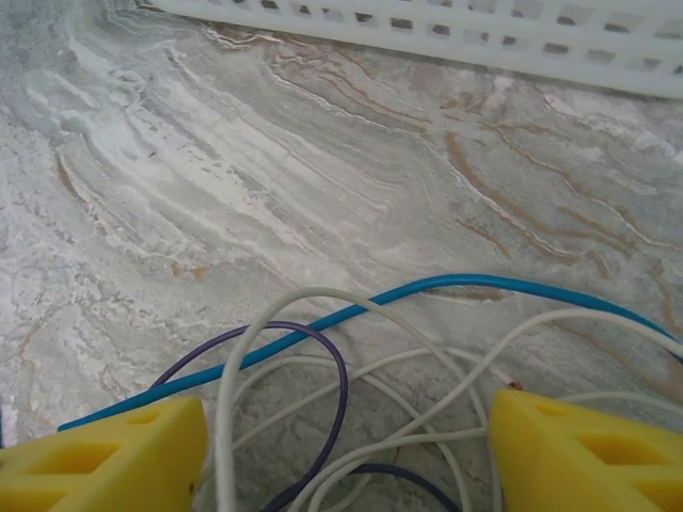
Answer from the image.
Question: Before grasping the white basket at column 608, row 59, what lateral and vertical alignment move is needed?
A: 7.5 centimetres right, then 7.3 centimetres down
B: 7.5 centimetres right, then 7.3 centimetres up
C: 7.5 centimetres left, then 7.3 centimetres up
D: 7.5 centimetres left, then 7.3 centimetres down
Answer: B

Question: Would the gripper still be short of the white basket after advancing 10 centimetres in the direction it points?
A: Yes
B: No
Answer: B

